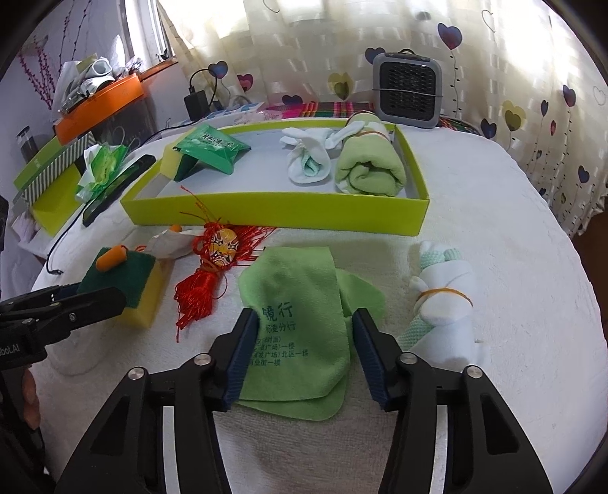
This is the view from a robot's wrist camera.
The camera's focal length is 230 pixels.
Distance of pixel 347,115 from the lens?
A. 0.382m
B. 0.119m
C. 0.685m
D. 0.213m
A
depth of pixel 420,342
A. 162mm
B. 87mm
B
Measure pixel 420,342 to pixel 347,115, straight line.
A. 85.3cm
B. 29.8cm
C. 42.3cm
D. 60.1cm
C
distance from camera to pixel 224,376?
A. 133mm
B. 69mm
B
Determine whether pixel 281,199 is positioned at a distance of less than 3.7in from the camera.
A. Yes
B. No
B
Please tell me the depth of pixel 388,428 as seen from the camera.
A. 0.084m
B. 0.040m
A
